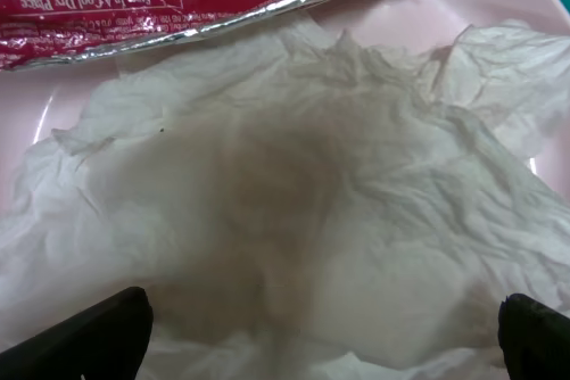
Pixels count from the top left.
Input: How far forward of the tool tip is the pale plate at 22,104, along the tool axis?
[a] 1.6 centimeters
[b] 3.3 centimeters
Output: [b] 3.3 centimeters
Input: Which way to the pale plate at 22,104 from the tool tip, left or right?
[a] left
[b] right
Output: [a] left
